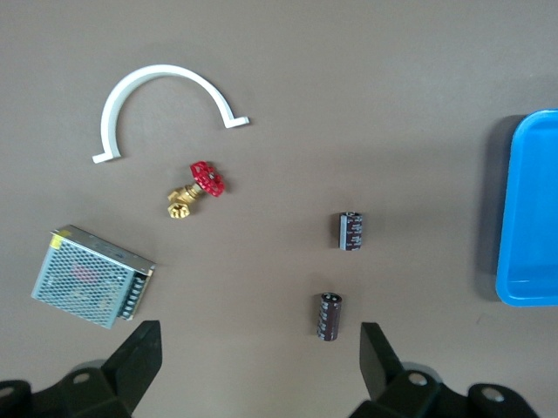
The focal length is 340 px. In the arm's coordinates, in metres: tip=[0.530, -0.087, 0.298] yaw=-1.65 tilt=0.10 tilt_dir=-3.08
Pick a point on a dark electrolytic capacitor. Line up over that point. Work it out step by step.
Dark electrolytic capacitor: pixel (330, 302)
Where the gripper would land: (270, 216)
Error right in the image: about 0.079 m
Error up in the image: about -0.119 m
Image right, in the arm's axes = (cos(yaw), sin(yaw)) = (cos(-1.65), sin(-1.65)) = (-0.079, -0.997)
Image up, in the arm's axes = (-sin(yaw), cos(yaw)) = (0.997, -0.079)
Move = error right * image right + error up * image up = 0.079 * (-0.079, -0.997) + (-0.119) * (0.997, -0.079) = (-0.125, -0.069) m
Target = tip + move = (0.530, -0.087) + (-0.125, -0.069) = (0.405, -0.156) m
Distance to move = sqrt((-0.125)^2 + (-0.069)^2) = 0.143 m
Already lined up (within 0.02 m)? 0.143 >= 0.02, so no
